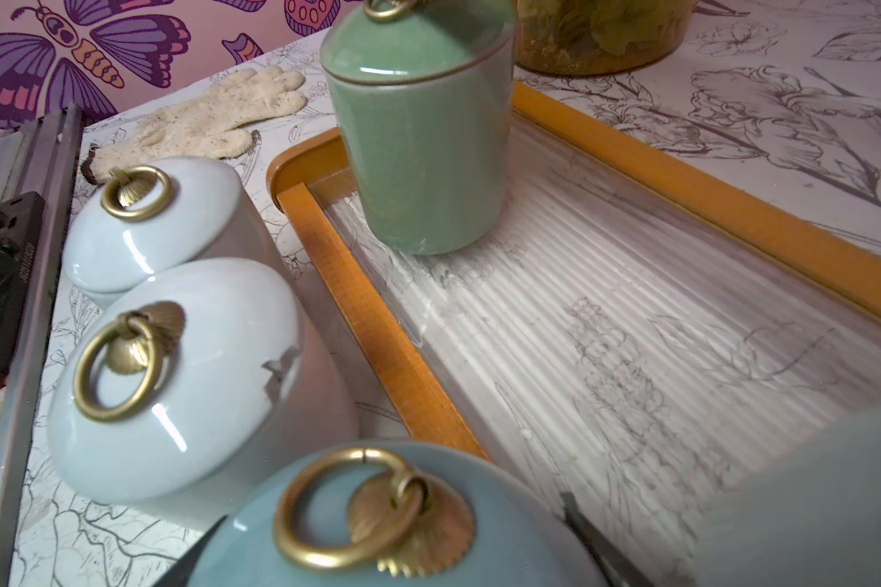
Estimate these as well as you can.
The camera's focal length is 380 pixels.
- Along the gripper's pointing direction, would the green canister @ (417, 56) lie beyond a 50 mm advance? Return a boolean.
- True
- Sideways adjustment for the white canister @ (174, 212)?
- Approximately 8.4 cm to the left.
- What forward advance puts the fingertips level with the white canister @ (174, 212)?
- 7.9 cm more.
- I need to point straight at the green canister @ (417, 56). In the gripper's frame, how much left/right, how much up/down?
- It's 0.5 cm to the right and 10.7 cm up in the gripper's frame.
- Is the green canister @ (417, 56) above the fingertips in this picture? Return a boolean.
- True.
